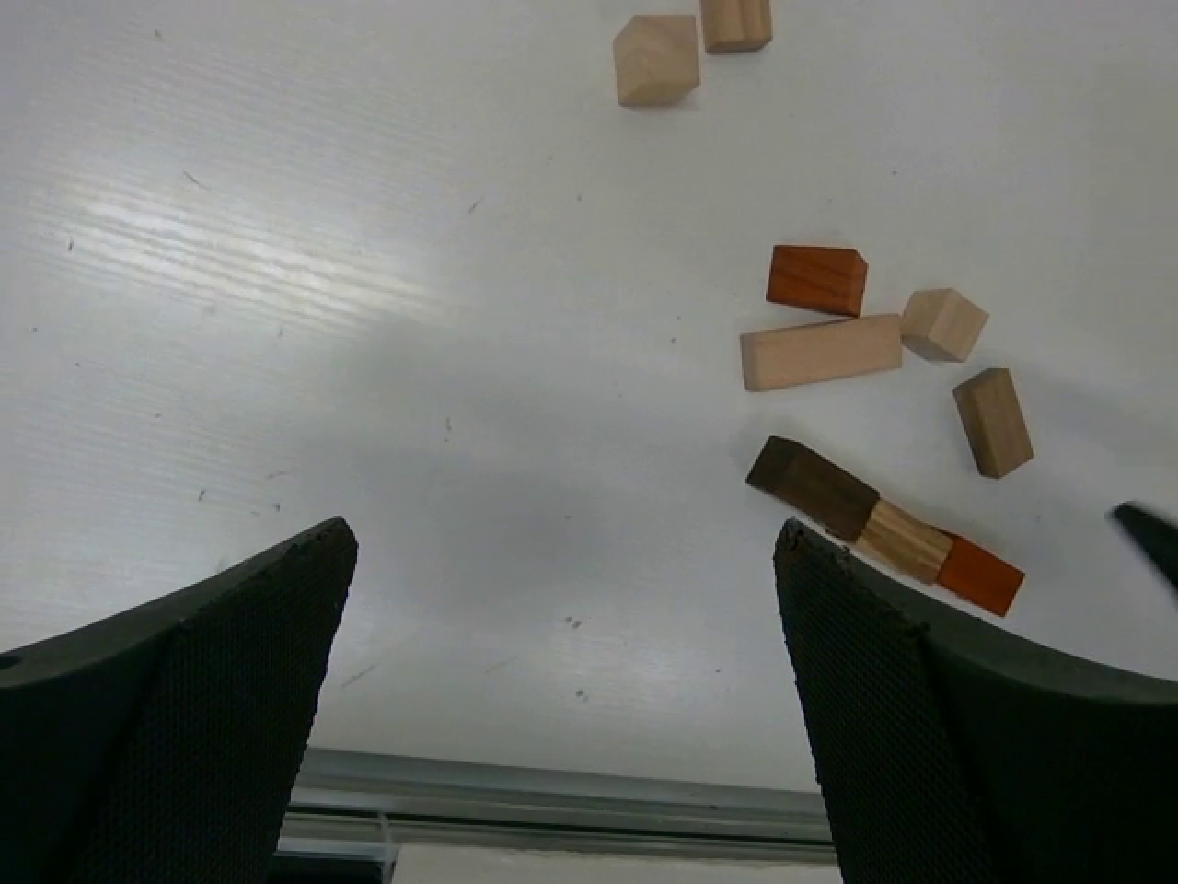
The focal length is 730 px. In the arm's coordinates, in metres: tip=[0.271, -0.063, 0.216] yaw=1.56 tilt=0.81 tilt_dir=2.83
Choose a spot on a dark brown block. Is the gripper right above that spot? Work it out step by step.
Dark brown block: pixel (796, 474)
Spot straight below the gripper: (448, 434)
Gap right in the image ≈ 0.170 m
Gap up in the image ≈ -0.020 m
Image right, in the arm's axes = (cos(yaw), sin(yaw)) = (cos(1.56), sin(1.56)) = (0.011, 1.000)
Image up, in the arm's axes = (-sin(yaw), cos(yaw)) = (-1.000, 0.011)
Move = gap right × image right + gap up × image up = 0.170 × (0.011, 1.000) + (-0.020) × (-1.000, 0.011) = (0.022, 0.170) m
New position = tip + move = (0.271, -0.063) + (0.022, 0.170) = (0.293, 0.107) m
Length of the move = √(0.022² + 0.170²) = 0.171 m
Lined up (within 0.02 m)? 0.171 ≥ 0.02, so no
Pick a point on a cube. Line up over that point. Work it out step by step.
Cube: pixel (656, 46)
Spot straight below the gripper: (448, 434)
Gap right in the image ≈ 0.087 m
Gap up in the image ≈ 0.173 m
Image right, in the arm's axes = (cos(yaw), sin(yaw)) = (cos(1.56), sin(1.56)) = (0.011, 1.000)
Image up, in the arm's axes = (-sin(yaw), cos(yaw)) = (-1.000, 0.011)
Move = gap right × image right + gap up × image up = 0.087 × (0.011, 1.000) + 0.173 × (-1.000, 0.011) = (-0.172, 0.089) m
New position = tip + move = (0.271, -0.063) + (-0.172, 0.089) = (0.099, 0.026) m
Length of the move = √((-0.172)² + 0.089²) = 0.194 m
Lined up already (within 0.02 m)? 0.194 ≥ 0.02, so no
